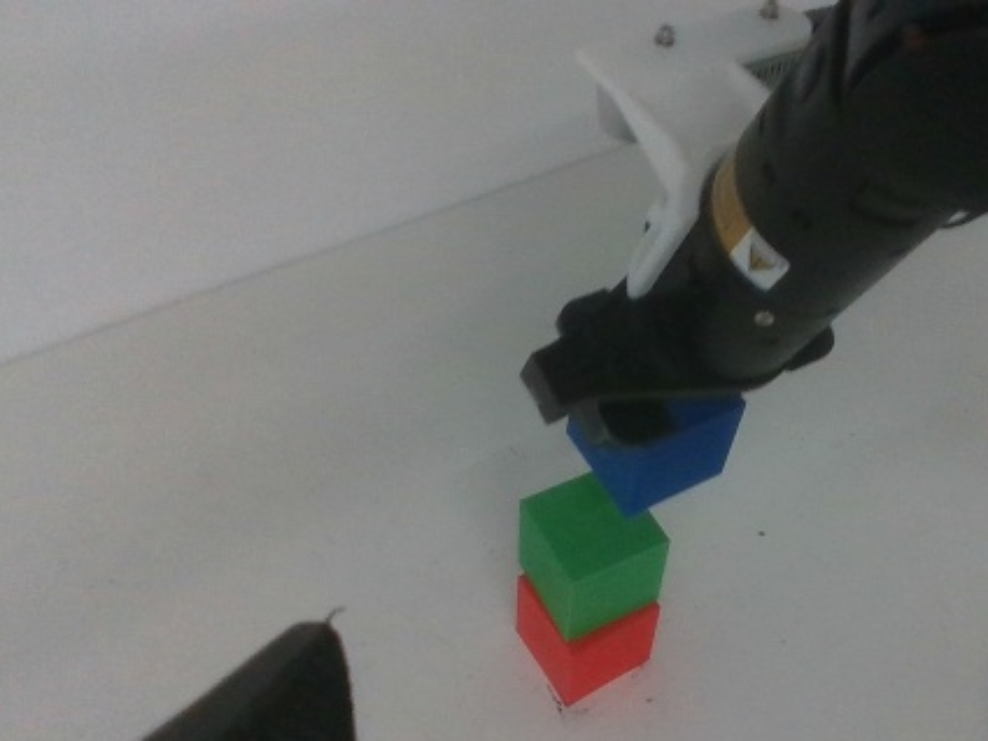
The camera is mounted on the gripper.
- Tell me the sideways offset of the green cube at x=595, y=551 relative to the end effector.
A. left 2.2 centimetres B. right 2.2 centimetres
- A. left 2.2 centimetres
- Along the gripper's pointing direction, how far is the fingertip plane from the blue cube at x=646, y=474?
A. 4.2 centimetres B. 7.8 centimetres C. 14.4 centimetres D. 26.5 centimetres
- D. 26.5 centimetres
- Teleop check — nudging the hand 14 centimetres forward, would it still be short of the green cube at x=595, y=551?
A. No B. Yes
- B. Yes
